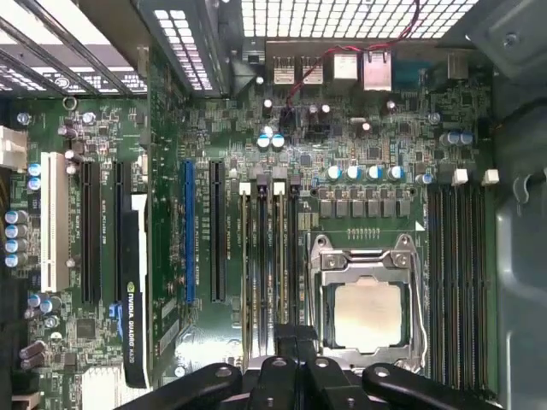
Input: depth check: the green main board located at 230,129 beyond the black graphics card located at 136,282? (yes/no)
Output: Yes
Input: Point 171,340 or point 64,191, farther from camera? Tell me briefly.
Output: Point 64,191.
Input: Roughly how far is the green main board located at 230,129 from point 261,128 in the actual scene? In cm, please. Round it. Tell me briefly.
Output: That's roughly 2 cm.
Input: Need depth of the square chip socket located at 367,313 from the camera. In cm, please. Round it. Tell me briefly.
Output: Its depth is about 22 cm.
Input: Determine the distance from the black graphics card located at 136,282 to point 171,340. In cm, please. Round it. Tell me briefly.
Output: I get 5 cm.
